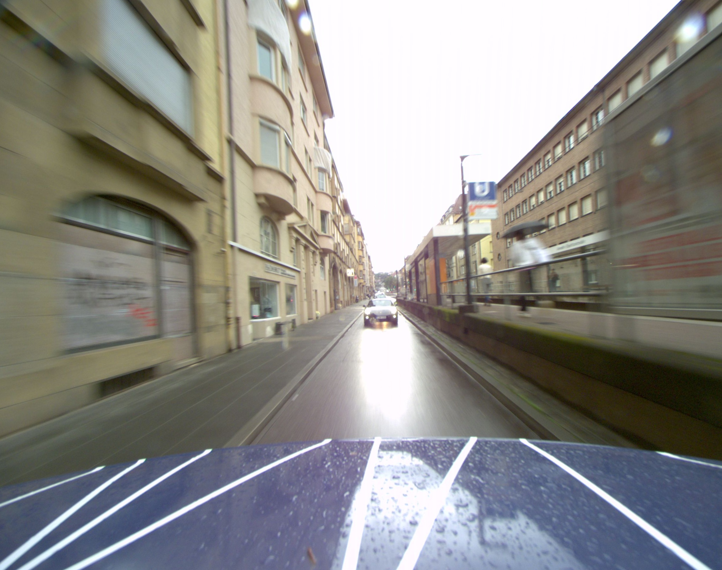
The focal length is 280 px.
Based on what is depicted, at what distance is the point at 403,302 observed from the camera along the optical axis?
2456cm

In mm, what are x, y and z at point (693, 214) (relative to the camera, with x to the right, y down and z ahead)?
(2275, -481, 1816)

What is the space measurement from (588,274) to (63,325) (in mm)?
6763

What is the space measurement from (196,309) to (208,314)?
1.15ft

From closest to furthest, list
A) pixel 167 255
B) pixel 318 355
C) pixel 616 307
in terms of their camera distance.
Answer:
pixel 616 307 < pixel 167 255 < pixel 318 355

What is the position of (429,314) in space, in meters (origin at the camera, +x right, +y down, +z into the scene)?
(2.82, 1.19, 11.30)

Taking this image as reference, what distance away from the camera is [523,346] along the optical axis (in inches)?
147

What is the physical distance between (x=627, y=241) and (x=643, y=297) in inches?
20.2

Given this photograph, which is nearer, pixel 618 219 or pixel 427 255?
pixel 618 219

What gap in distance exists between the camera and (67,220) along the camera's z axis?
14.9ft

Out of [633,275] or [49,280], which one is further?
[49,280]

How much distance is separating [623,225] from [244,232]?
9343 millimetres

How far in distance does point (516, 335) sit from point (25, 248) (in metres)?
6.65

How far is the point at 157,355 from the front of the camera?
18.3ft

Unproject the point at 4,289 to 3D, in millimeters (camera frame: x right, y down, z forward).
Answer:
(-4058, 56, 3504)

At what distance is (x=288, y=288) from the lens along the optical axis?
1481 centimetres

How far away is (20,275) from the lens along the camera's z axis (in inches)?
144

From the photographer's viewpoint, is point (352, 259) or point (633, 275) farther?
point (352, 259)

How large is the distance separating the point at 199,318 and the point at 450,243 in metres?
8.44

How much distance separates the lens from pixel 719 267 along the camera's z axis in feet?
5.49

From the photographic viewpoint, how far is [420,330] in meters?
11.4

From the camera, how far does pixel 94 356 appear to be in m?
4.58

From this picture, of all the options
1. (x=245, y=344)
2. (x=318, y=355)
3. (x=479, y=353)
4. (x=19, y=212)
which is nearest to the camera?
(x=19, y=212)
